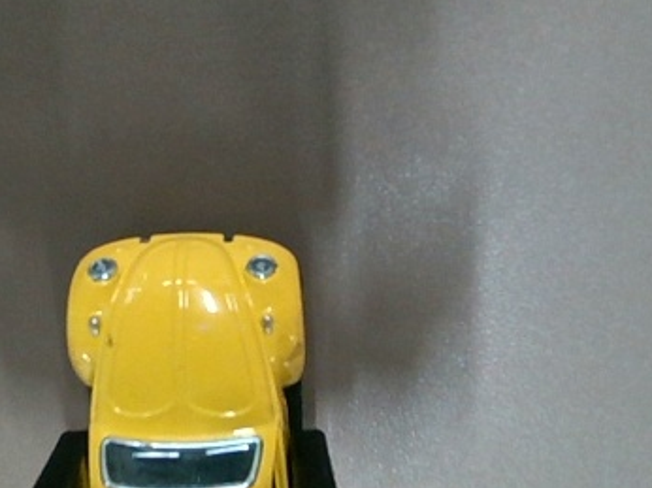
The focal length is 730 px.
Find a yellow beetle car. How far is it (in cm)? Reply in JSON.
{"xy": [185, 323], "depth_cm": 13.1}
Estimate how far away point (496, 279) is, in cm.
15.0
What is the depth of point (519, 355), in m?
0.153
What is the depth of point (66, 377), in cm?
16.2
